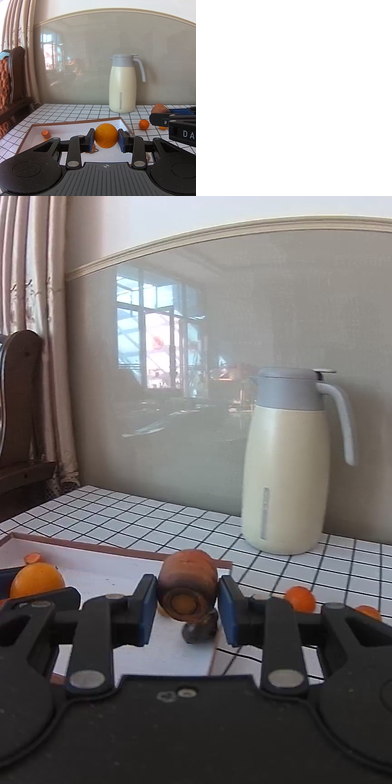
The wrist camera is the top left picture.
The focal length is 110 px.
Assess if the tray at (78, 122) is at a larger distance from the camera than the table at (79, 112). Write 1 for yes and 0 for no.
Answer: 0
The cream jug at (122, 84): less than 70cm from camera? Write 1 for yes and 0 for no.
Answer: 1
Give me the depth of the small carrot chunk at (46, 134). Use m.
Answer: 0.346m
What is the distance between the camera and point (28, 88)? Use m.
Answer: 0.663m
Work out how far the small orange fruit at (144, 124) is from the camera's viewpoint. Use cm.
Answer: 37.7cm
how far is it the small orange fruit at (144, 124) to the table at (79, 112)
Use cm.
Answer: 32.0cm
